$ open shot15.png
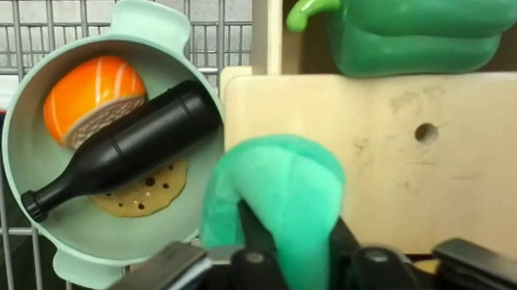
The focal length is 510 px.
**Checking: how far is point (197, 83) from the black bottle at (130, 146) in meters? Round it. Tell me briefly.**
Close to 0.05 m.

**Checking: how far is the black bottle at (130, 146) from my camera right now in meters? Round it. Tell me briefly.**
Looks like 0.25 m.

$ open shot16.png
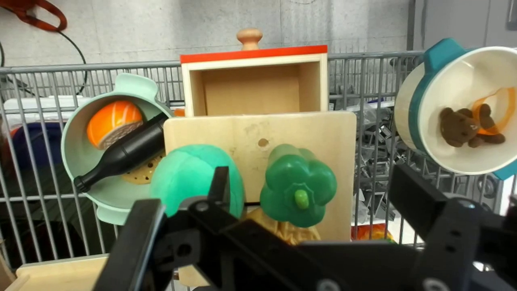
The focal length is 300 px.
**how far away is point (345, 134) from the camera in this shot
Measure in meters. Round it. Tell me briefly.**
I'd estimate 0.23 m.

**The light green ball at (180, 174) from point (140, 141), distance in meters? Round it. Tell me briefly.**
They're about 0.13 m apart.

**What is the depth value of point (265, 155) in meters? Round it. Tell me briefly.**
0.23 m.

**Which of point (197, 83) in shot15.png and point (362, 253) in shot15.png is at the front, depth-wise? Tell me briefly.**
Point (362, 253) in shot15.png is closer to the camera.

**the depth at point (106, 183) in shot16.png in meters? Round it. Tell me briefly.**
About 0.31 m.

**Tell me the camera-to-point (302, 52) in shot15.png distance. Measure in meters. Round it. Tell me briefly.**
The camera is 0.21 m from point (302, 52) in shot15.png.

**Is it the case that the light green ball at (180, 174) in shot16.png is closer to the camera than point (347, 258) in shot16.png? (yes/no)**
no

